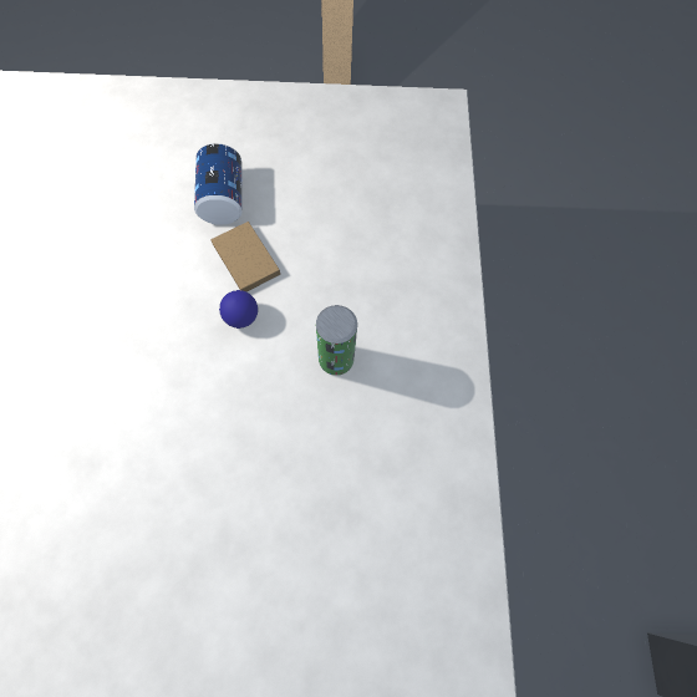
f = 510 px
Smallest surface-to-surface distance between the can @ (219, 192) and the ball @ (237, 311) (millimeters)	141
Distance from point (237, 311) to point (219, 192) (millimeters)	198
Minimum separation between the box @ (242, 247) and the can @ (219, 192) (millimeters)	12
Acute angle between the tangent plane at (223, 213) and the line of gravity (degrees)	0
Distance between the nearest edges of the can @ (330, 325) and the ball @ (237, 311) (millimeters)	107
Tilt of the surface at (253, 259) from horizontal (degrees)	0
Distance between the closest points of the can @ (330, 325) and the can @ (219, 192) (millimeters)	258
